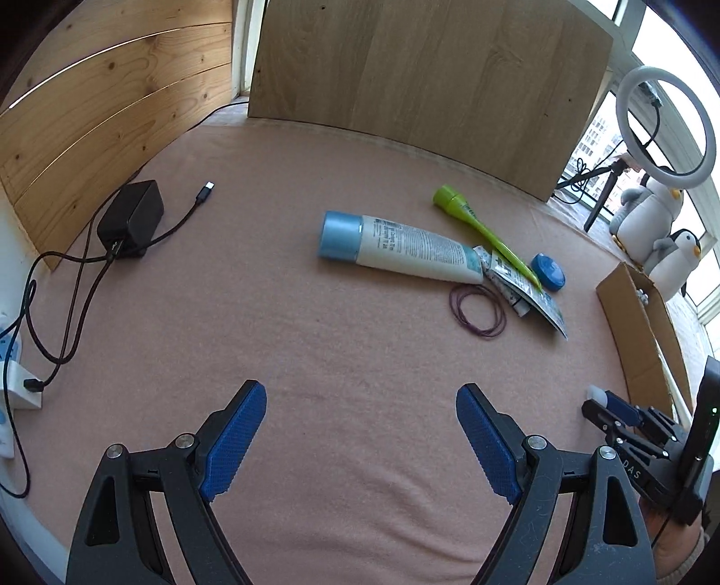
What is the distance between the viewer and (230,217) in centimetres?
21.9

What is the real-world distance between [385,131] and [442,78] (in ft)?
0.416

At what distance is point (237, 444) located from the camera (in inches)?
3.15

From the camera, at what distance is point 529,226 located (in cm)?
33.0

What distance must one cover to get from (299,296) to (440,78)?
37.6 centimetres

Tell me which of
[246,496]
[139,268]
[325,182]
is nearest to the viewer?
[246,496]

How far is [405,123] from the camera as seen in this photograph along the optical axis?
0.352 meters

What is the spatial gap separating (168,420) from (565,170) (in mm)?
737

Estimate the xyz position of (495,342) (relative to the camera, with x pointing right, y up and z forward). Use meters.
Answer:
(0.110, -0.029, 0.207)

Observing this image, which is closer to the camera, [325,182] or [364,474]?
[364,474]

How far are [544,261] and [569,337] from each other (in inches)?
3.68

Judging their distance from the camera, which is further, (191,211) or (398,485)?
(191,211)

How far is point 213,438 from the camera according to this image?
0.228 ft

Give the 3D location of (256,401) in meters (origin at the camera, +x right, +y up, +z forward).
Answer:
(-0.042, -0.038, 0.101)

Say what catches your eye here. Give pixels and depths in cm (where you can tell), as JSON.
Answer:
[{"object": "light-blue cap", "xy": [340, 236], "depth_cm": 19.6}, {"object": "blue round lid", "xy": [548, 271], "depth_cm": 26.1}, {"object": "cardboard box", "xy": [639, 333]}, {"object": "pink-covered bench", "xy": [315, 342], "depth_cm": 17.6}, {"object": "printed packets", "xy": [527, 288], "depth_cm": 22.2}, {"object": "black charger", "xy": [131, 218], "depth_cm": 14.9}]

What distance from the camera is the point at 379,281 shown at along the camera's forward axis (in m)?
0.214

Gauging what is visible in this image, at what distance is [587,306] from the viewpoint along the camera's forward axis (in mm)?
272

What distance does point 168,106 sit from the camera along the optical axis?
23.4 centimetres
